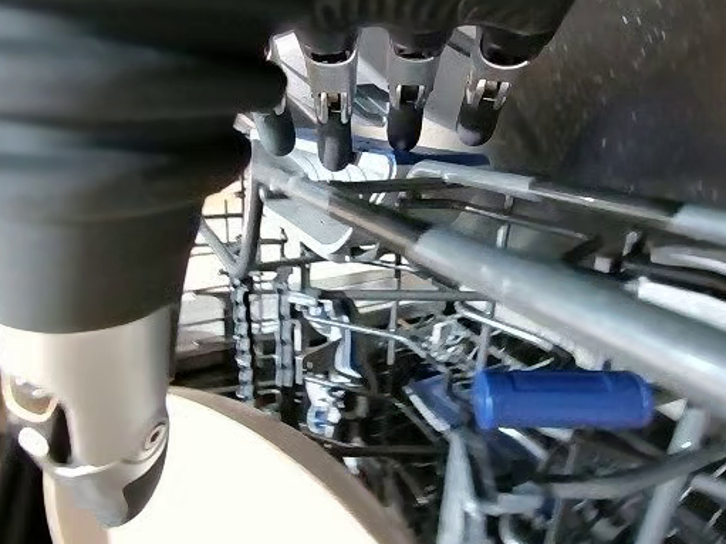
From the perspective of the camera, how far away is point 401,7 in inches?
2.74

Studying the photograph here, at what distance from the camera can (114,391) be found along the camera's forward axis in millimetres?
84

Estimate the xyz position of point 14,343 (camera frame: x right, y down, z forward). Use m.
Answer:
(-0.054, 0.011, 0.068)

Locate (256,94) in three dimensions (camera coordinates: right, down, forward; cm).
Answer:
(-1.4, -2.4, 6.1)

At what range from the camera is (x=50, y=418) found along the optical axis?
8.4 centimetres

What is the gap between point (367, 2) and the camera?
6.6 centimetres

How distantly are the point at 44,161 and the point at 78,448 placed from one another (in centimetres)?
6.8

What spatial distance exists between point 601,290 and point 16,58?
0.08 metres

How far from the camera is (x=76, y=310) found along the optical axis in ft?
0.21

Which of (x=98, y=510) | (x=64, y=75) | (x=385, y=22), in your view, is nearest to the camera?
(x=64, y=75)

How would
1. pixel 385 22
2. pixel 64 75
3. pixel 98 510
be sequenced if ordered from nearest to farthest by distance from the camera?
pixel 64 75, pixel 385 22, pixel 98 510

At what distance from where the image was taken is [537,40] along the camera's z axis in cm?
10.3

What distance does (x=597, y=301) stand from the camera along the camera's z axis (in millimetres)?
68

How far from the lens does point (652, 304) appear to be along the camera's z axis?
0.218 ft

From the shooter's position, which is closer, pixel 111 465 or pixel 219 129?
pixel 219 129

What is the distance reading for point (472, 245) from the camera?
0.08 meters

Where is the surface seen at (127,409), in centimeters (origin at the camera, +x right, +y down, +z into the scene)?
(-4.8, 2.8, 9.0)

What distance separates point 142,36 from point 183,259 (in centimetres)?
3.7

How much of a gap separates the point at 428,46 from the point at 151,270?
101 mm

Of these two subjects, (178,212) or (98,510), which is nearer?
(178,212)

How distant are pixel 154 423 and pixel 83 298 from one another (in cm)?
4.7

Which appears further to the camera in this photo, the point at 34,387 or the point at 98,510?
the point at 98,510

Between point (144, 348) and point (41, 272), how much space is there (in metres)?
0.03
